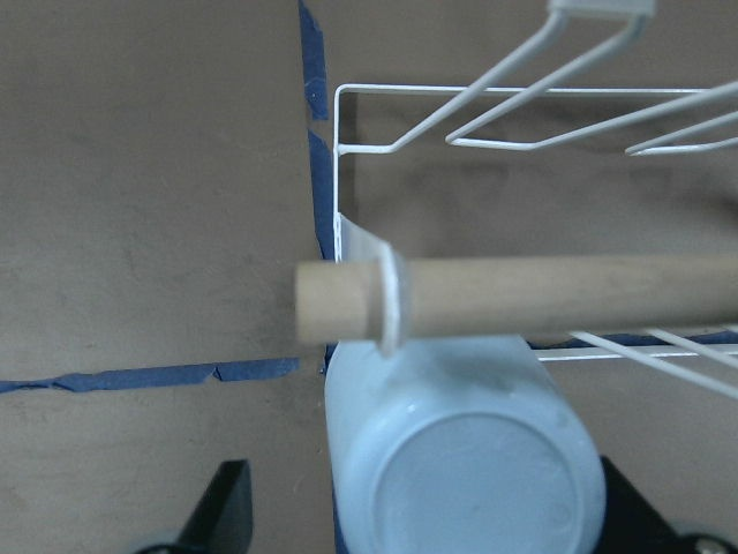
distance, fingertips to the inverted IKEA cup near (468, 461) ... 0.062 m
